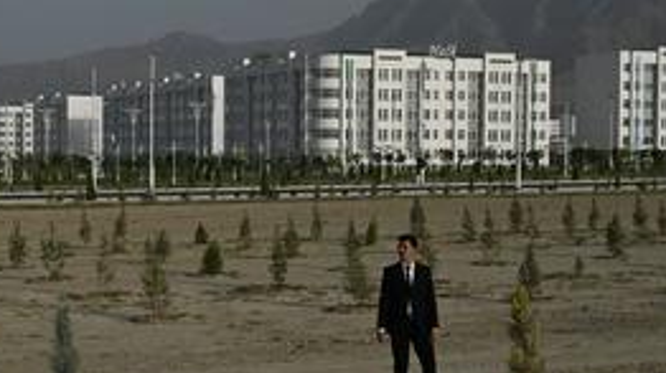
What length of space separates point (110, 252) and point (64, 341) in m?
22.4

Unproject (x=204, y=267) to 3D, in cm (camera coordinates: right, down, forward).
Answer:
(-207, 132, 2229)

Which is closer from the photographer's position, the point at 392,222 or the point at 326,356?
the point at 326,356

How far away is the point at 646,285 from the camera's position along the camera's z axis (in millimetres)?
19674

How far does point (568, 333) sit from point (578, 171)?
53775 millimetres

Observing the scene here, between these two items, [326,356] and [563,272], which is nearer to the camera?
[326,356]

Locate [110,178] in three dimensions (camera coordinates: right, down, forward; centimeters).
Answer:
(-992, -33, 6179)

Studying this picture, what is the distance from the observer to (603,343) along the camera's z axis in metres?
13.2

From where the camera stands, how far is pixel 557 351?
12.7 m

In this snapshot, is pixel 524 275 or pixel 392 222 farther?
pixel 392 222

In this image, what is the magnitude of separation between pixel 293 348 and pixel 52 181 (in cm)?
4534

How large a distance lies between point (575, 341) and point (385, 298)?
497 cm

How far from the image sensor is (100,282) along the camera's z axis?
20500 mm

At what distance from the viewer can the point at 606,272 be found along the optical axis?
21952 mm

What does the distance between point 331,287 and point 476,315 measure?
4386mm

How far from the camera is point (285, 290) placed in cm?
1958

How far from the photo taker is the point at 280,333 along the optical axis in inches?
573

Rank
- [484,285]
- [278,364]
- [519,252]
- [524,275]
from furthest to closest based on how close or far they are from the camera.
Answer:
1. [519,252]
2. [484,285]
3. [524,275]
4. [278,364]

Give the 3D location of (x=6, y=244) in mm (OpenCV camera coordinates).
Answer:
(-7057, 1273, 30018)

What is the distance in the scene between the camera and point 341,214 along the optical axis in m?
38.8

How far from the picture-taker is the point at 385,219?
37531 mm

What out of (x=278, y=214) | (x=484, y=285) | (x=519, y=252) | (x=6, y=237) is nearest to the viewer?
(x=484, y=285)

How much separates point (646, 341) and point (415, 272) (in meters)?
5.12
